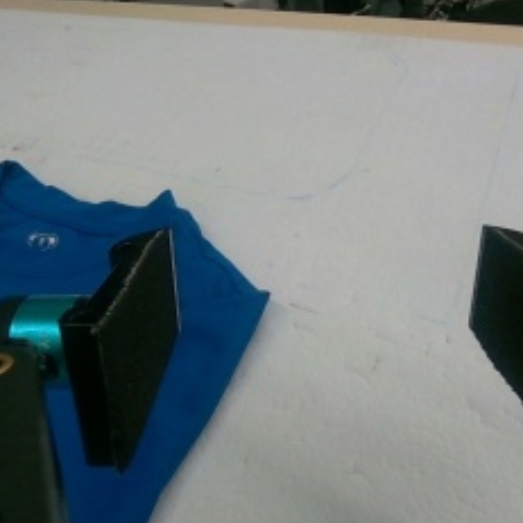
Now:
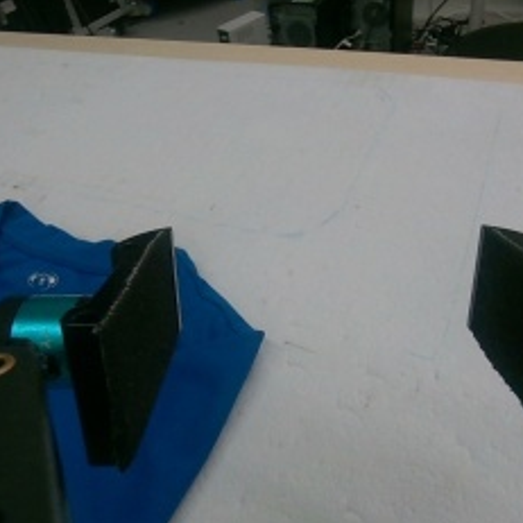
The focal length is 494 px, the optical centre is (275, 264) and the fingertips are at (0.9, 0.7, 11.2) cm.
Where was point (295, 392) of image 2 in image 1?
[301, 354]
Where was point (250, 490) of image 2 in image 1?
[253, 450]
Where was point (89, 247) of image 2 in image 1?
[91, 208]
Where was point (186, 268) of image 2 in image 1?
[190, 230]
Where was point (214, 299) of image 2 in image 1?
[218, 260]
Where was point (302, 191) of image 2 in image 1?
[310, 154]
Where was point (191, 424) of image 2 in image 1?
[193, 384]
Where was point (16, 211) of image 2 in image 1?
[16, 173]
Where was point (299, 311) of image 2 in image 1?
[307, 273]
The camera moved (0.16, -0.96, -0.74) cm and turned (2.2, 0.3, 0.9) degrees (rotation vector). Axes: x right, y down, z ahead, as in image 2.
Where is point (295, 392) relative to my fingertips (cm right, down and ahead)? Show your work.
Same point in image 1: (301, 354)
Lens distortion: small
Corrected for the turn = (301, 354) rotated by (-2.2, -0.3, -0.9) degrees = (300, 373)
Shift in y = 373 - 392 = -19 px
Pixels from centre = 373 - 264 = 109 px
Depth = (focal length * move down - pixels from centre * move ahead) / shift = (494 * (-0.96) - 109 * (-0.74)) / (-19) = (-474.24 - (-80.66)) / (-19) = -393.58 / (-19) = 20.7 cm
Right of the camera = (x - centre x) * depth / focal length = (295 - 275) * 20.7 / 494 = 0.8 cm
Down from the camera = (y - centre y) * depth / focal length = (392 - 264) * 20.7 / 494 = 5.4 cm
Offset = (right, down, depth) - fingertips = (0.8, 5.4, 20.7) - (0.9, 0.7, 11.2) = (-0.1, 4.7, 9.5) cm
If I closed now, would that point be between the fingertips? no
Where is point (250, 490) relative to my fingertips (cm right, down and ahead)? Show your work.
Same point in image 1: (253, 450)
Lens distortion: small
Corrected for the turn = (253, 450) rotated by (-2.2, -0.3, -0.9) degrees = (253, 472)
Shift in y = 472 - 490 = -18 px
Pixels from centre = 472 - 264 = 208 px
Depth = (focal length * move down - pixels from centre * move ahead) / shift = (494 * (-0.96) - 208 * (-0.74)) / (-18) = (-474.24 - (-153.92)) / (-18) = -320.32 / (-18) = 17.8 cm
Right of the camera = (x - centre x) * depth / focal length = (250 - 275) * 17.8 / 494 = -0.9 cm
Down from the camera = (y - centre y) * depth / focal length = (490 - 264) * 17.8 / 494 = 8.1 cm
Offset = (right, down, depth) - fingertips = (-0.9, 8.1, 17.8) - (0.9, 0.7, 11.2) = (-1.8, 7.4, 6.6) cm
If I closed now, would that point be between the fingertips? no
